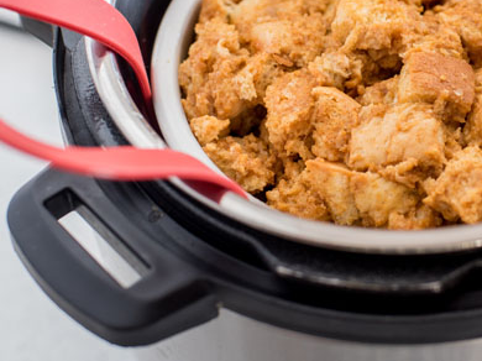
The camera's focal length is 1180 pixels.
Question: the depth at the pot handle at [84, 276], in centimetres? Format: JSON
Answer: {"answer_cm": 41.1}

